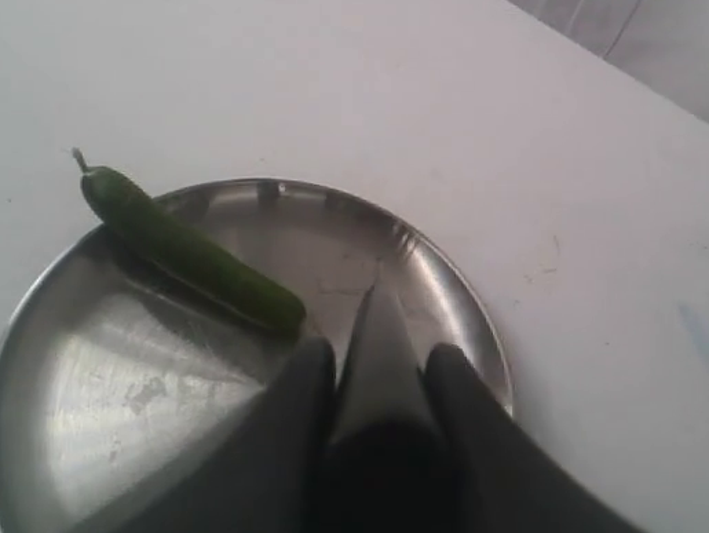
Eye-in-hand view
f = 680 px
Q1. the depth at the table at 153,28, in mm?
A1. 532 millimeters

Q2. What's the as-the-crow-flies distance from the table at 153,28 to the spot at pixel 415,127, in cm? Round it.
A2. 22 centimeters

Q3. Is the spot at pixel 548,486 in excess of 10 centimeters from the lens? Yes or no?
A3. no

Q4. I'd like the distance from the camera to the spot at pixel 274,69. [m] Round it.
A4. 0.52 meters

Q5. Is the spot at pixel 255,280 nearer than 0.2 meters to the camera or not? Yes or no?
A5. no

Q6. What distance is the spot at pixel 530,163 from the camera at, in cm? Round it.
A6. 49 centimeters

